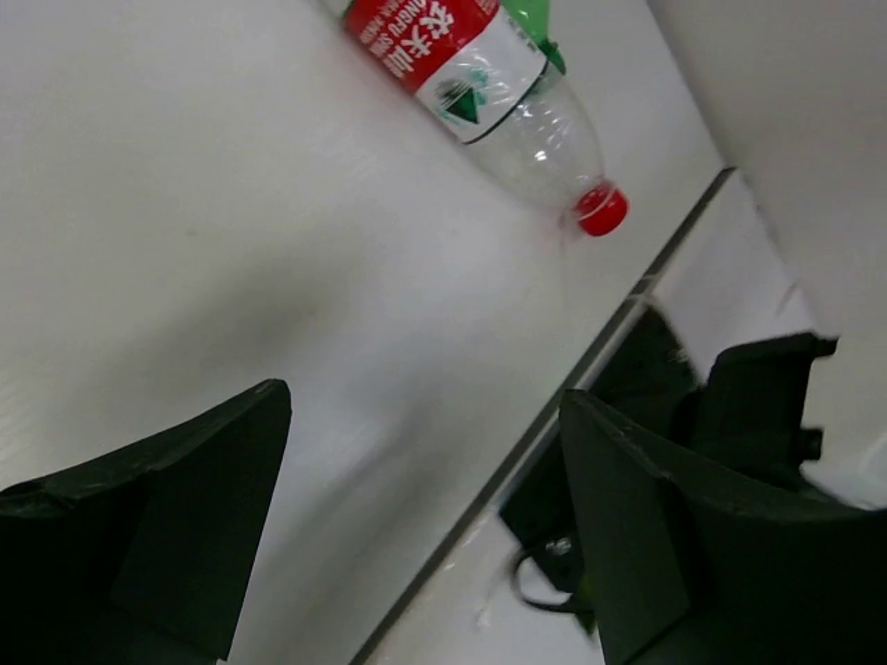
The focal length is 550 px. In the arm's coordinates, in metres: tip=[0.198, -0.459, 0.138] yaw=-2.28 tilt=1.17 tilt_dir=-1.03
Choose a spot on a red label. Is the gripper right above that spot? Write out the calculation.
Red label: at (410, 35)
Where the gripper would land: (275, 411)
Offset right in the image ≈ 0.035 m
Offset up in the image ≈ 0.175 m
Image right, in the arm's axes = (cos(yaw), sin(yaw)) = (cos(-2.28), sin(-2.28)) = (-0.651, -0.759)
Image up, in the arm's axes = (-sin(yaw), cos(yaw)) = (0.759, -0.651)
Move = offset right · image right + offset up · image up = 0.035 · (-0.651, -0.759) + 0.175 · (0.759, -0.651) = (0.110, -0.140) m
Goal = tip + move = (0.198, -0.459) + (0.110, -0.140) = (0.308, -0.599) m
Length of the move = √(0.110² + (-0.140)²) = 0.178 m
Lined up (within 0.02 m)? 0.178 ≥ 0.02, so no
